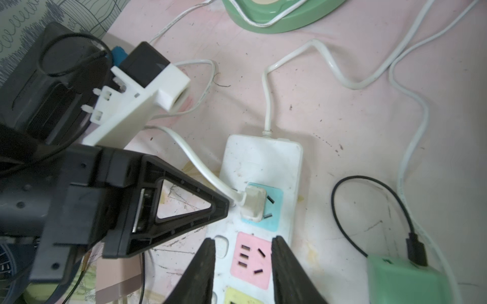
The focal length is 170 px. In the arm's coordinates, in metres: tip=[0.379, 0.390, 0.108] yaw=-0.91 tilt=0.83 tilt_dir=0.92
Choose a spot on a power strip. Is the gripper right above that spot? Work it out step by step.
Power strip: pixel (262, 162)
Spot straight below the gripper: (260, 235)
Gap right in the picture ~ 0.005 m
Gap up in the picture ~ 0.061 m
Picture right, in the arm's axes = (cos(yaw), sin(yaw)) = (cos(-0.91), sin(-0.91)) = (0.614, -0.790)
Picture up, in the arm's axes = (-sin(yaw), cos(yaw)) = (0.790, 0.614)
Move = gap right * picture right + gap up * picture up = 0.005 * (0.614, -0.790) + 0.061 * (0.790, 0.614) = (0.051, 0.034) m
Goal = tip + move = (0.379, 0.390) + (0.051, 0.034) = (0.430, 0.424) m
Length of the move = sqrt(0.051**2 + 0.034**2) = 0.061 m
Lined up (within 0.02 m)? 0.061 >= 0.02, so no
